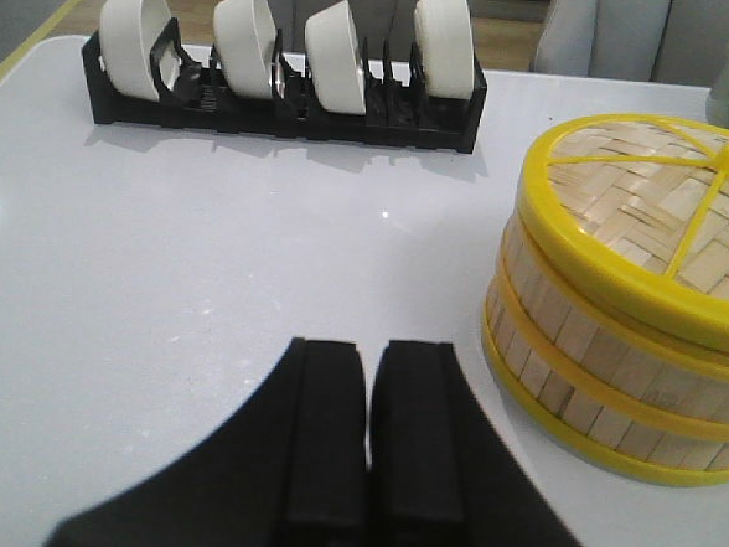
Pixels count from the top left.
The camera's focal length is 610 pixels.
**Question:** what is distance between the surface at [635, 485] and the surface at [154, 514]
**Answer:** approx 384 millimetres

**Question:** Work out how far the surface at [635, 485] is from the camera's viewpoint.
**Answer:** 384 millimetres.

**Question:** Length of the straight line joining the surface at [425, 156] and the surface at [712, 261]?
**Answer:** Around 378 millimetres.

**Question:** camera to the surface at [428, 316] distance pls
**Answer:** 473 millimetres from the camera.

**Question:** how far apart the surface at [269, 418] and the surface at [379, 409]
**Answer:** Somewhere around 19 millimetres.

**Question:** Is the surface at [712, 261] nearer the camera than the surface at [154, 514], or is it the reverse?
**Answer:** The surface at [154, 514] is the nearer one.

**Question:** I'm trying to tell which is farther from the camera, the surface at [425, 156] or the surface at [269, 418].
**Answer:** The surface at [425, 156], by depth.

**Question:** Work out how far the surface at [379, 409] is from the camera's viewpoint.
**Answer:** The depth is 100 millimetres.

